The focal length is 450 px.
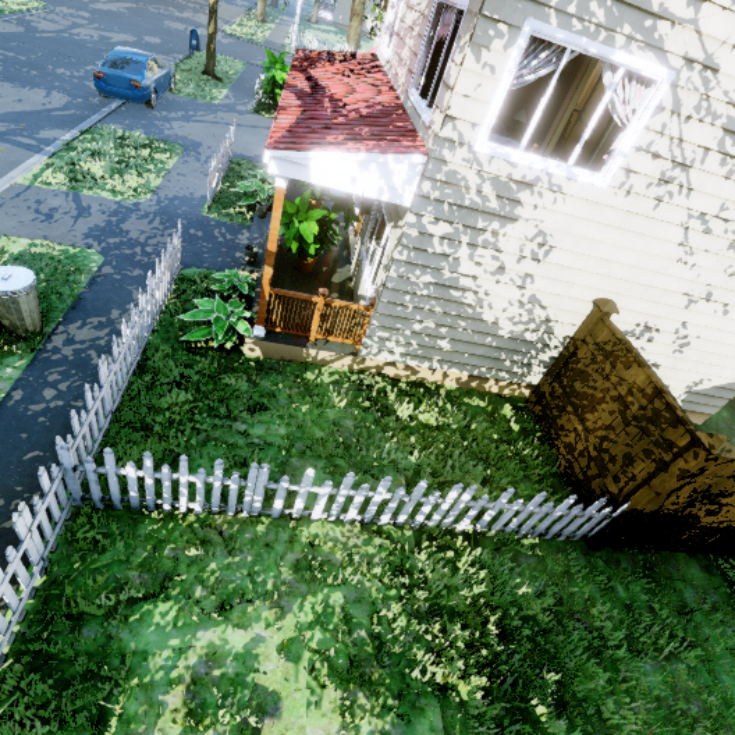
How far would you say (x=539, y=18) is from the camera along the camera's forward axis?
15.7ft

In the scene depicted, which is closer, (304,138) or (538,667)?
(538,667)

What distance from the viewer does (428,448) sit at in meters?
7.11

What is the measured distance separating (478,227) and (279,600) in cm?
548

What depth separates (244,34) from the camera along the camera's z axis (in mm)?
31522

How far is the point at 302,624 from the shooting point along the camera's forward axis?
4914 mm

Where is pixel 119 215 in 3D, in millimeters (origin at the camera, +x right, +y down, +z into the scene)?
(-5662, -3481, 10049)

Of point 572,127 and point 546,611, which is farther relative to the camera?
point 572,127

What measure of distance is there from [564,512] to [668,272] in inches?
167

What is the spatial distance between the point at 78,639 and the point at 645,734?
6083 mm

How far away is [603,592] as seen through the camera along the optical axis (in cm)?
625

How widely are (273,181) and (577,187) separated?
926 centimetres

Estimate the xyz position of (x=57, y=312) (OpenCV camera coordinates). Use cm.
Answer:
(-519, -93, 740)

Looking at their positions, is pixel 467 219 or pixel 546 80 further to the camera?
pixel 546 80

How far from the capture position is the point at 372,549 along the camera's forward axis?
18.9 feet

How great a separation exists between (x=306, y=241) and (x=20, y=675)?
7.20 meters

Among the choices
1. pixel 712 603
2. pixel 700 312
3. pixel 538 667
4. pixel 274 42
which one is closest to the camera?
pixel 538 667

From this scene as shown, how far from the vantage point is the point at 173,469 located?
5.78 metres

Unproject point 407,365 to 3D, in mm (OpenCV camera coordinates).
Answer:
(727, -46, 8187)

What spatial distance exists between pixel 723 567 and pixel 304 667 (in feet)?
22.3

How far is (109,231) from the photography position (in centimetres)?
947

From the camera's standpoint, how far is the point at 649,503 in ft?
19.2

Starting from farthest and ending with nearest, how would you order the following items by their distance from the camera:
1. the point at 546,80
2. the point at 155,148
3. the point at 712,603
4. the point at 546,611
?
the point at 155,148 → the point at 546,80 → the point at 712,603 → the point at 546,611
